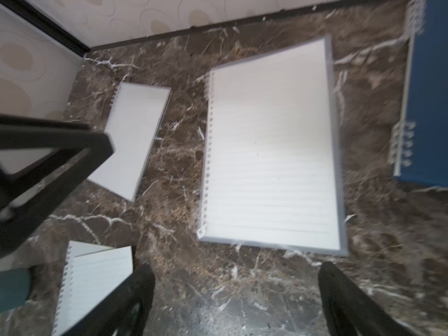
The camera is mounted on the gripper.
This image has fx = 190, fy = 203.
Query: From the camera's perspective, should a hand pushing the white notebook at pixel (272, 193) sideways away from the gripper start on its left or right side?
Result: left
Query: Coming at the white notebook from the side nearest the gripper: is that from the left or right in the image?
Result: left
